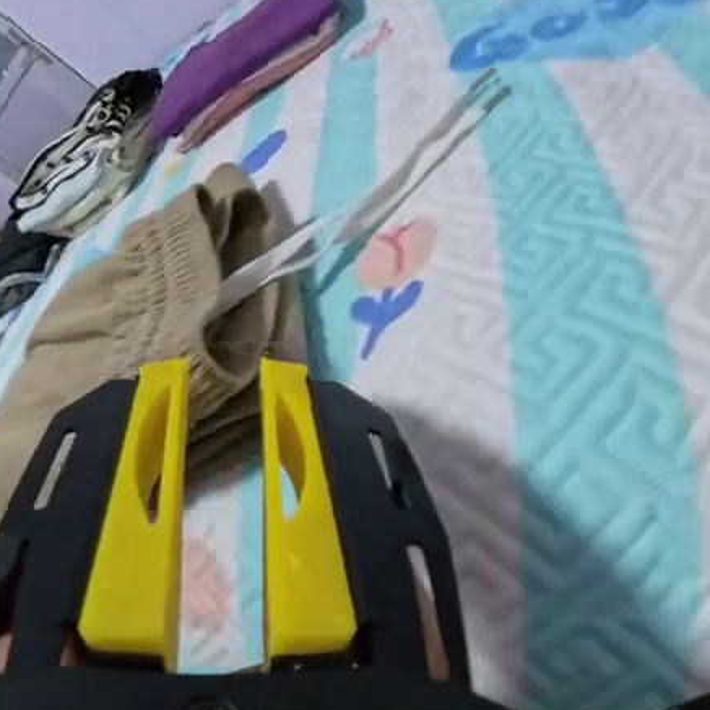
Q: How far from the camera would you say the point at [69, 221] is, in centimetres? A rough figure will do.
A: roughly 77 cm
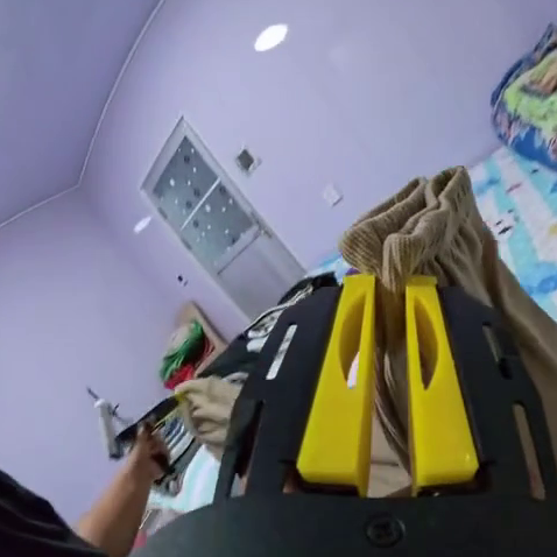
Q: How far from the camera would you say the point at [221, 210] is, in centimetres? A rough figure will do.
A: roughly 253 cm
